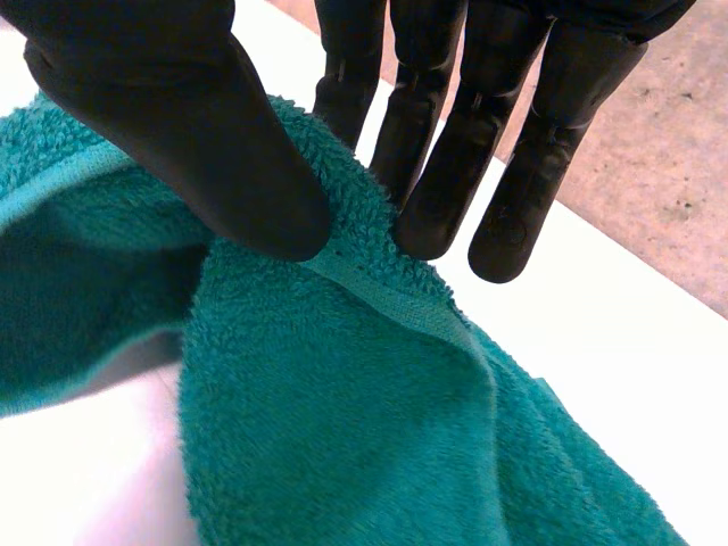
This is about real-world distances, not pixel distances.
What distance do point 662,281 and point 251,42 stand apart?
59.8 cm

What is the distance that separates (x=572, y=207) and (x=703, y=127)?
0.506 ft

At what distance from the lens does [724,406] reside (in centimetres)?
35.6

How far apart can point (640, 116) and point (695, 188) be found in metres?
0.100

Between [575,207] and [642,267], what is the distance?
0.110m

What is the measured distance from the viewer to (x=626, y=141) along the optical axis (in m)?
0.520

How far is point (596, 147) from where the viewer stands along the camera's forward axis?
1.774 ft

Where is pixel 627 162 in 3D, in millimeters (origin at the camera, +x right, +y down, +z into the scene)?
(315, -127, 524)

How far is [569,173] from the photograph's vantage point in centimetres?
56.7

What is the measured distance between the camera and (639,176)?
1.708ft

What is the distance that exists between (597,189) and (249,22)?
0.545 metres

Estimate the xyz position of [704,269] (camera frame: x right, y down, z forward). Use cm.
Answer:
(39.2, 0.0, 50.4)

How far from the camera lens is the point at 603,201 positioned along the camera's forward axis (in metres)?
0.551

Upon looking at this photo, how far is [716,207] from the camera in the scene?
48.4 cm

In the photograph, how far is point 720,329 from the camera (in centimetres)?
46.4

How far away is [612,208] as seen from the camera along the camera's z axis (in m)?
0.546

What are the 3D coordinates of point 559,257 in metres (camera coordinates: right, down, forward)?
(0.199, -0.012, 0.446)

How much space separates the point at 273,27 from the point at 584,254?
557 mm
